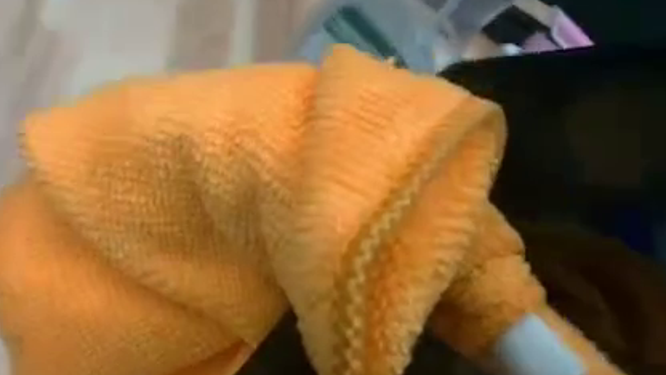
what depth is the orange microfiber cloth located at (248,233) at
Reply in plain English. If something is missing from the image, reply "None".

That's 9.6 cm.

